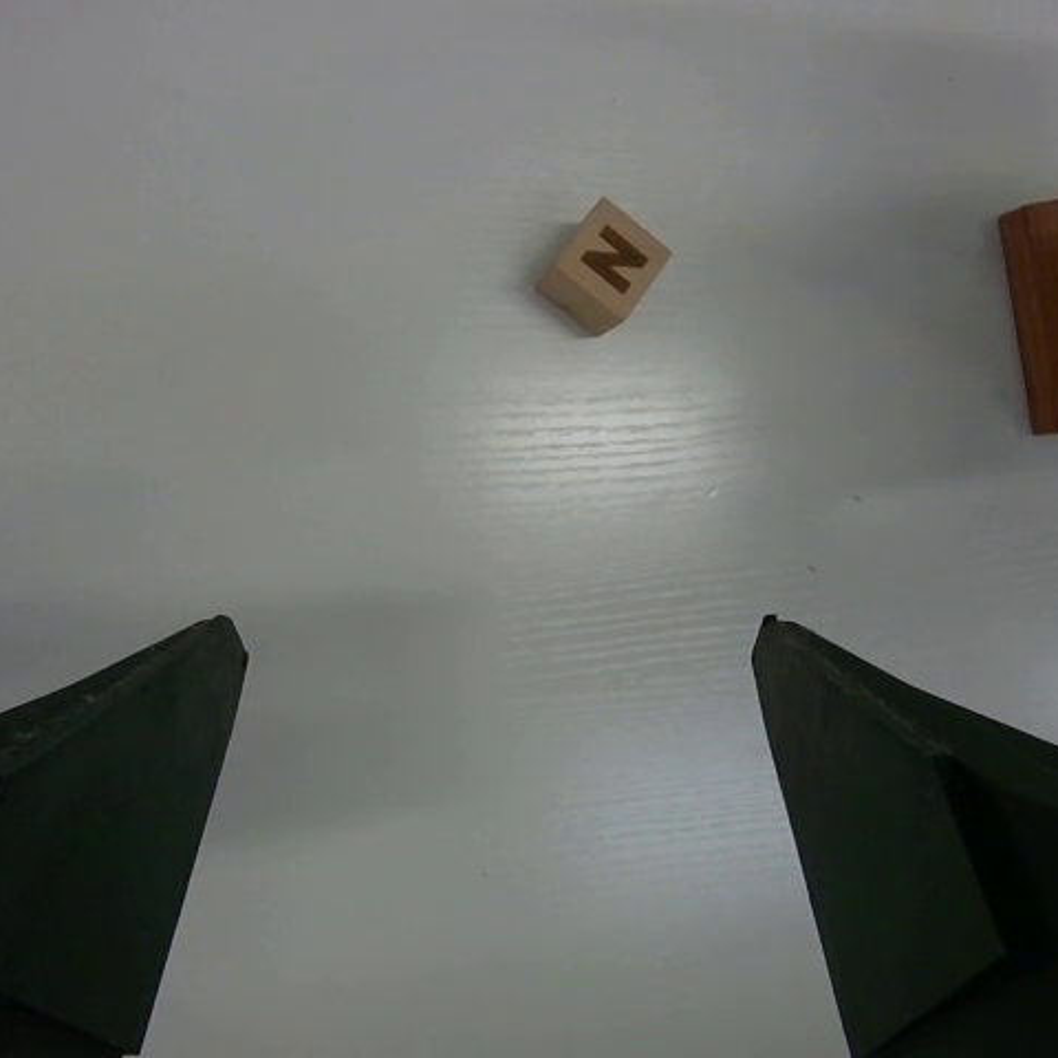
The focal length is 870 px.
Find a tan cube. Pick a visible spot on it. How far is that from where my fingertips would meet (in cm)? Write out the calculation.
Where the fingertips would meet: at (493, 638), depth ~ 14.9 cm
Tan cube: at (609, 263), depth ~ 28.2 cm
Forward = object depth - fingertip depth = 28.2 - 14.9 = 13.3 cm
Right of the fingertips ~ 3.2 cm
Down from the fingertips ~ -10.6 cm
Distance = sqrt(forward**2 + right**2 + down**2) = sqrt(13.3**2 + 3.2**2 + (-10.6)**2) = 17.3 cm
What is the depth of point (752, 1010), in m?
0.34
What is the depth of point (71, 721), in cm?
9.6
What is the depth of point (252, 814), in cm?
29.6
